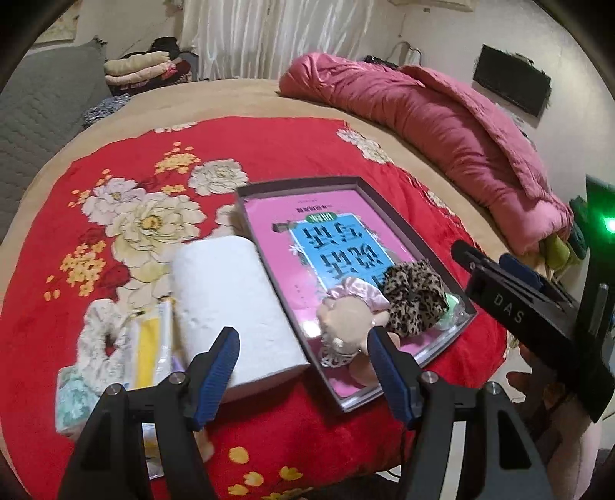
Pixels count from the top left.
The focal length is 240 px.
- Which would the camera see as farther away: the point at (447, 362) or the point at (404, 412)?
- The point at (447, 362)
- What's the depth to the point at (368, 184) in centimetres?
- 38.4 cm
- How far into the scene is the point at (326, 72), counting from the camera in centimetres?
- 78.1 cm
